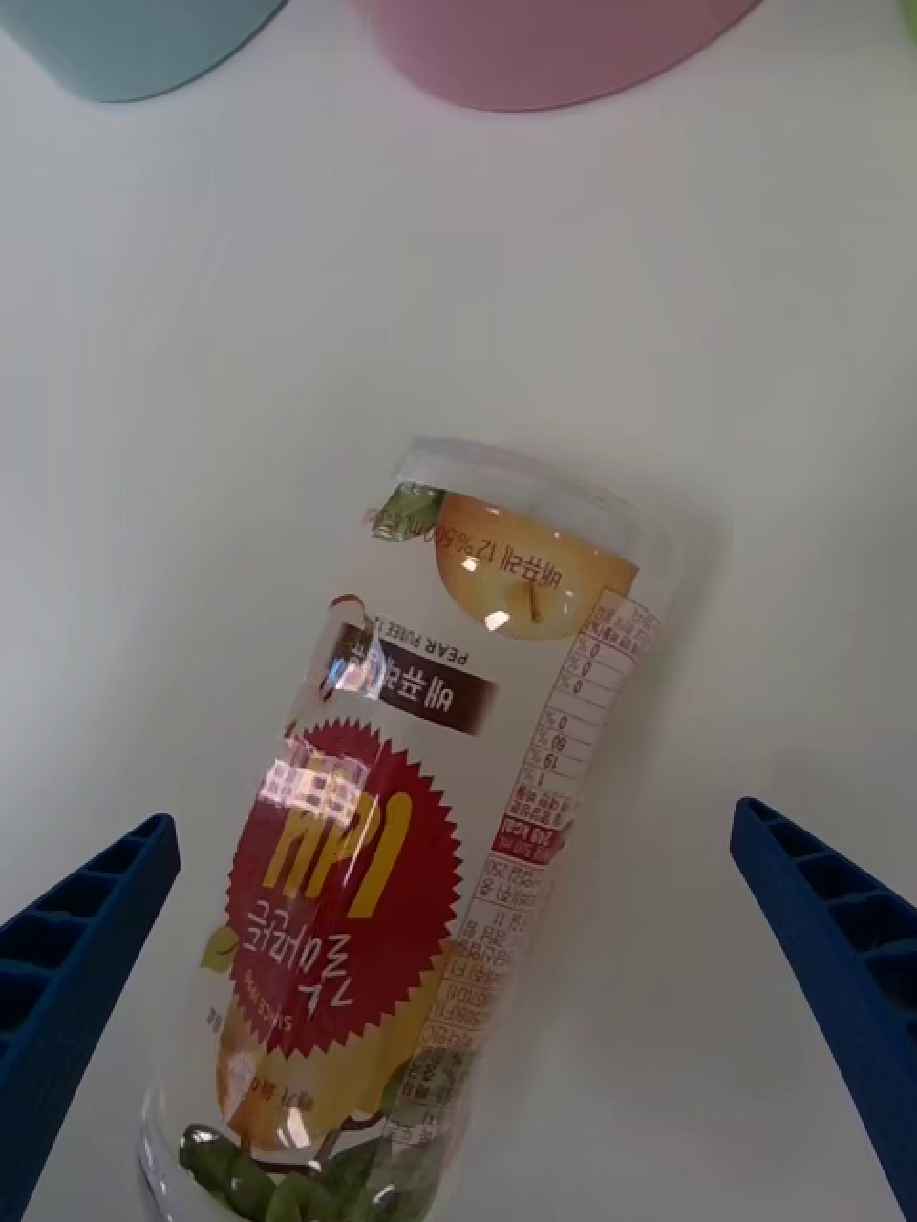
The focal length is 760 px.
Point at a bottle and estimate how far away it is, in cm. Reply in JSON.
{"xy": [440, 745], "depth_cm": 13.2}
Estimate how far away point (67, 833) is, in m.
0.236
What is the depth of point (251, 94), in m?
0.260
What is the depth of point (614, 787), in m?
0.182
